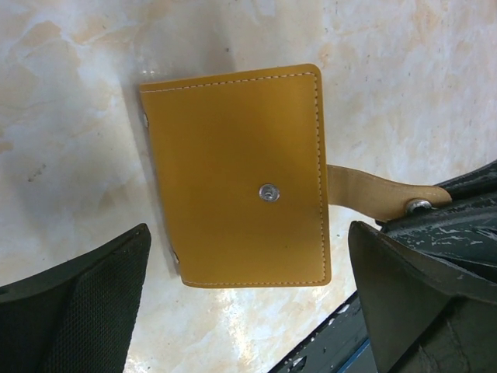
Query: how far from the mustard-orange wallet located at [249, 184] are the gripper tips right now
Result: around 0.020 m
